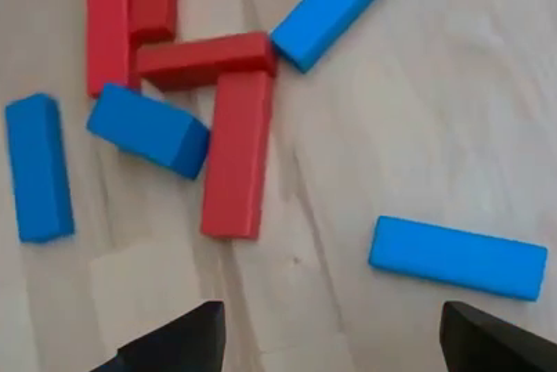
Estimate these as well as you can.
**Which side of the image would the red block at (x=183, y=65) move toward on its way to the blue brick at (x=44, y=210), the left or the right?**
left

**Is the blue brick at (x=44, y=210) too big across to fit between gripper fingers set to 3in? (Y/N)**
N.

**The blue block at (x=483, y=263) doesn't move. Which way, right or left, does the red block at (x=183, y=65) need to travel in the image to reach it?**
right

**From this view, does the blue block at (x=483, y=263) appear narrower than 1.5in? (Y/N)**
Y.

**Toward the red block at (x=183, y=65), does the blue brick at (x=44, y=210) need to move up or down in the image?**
up

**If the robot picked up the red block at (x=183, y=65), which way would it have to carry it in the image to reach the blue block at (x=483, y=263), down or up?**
down

